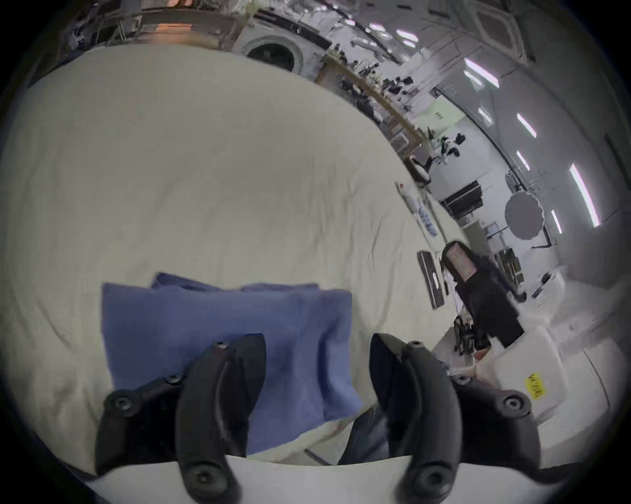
Give the depth of the spot at pixel (477, 276) relative to the camera. 14.3 cm.
Give the depth of the spot at pixel (187, 123) relative to the camera. 20.1 cm.
Give the depth of the spot at pixel (328, 147) relative to the camera. 41.0 cm.
Give the depth of the spot at pixel (378, 314) relative to the camera. 28.2 cm.
Give the depth of the spot at pixel (458, 126) relative to the camera. 295.2 cm.
Give the depth of the spot at pixel (359, 245) relative to the camera. 32.2 cm.
How far is the spot at pixel (178, 120) from where the picture was taken? 19.1 cm.
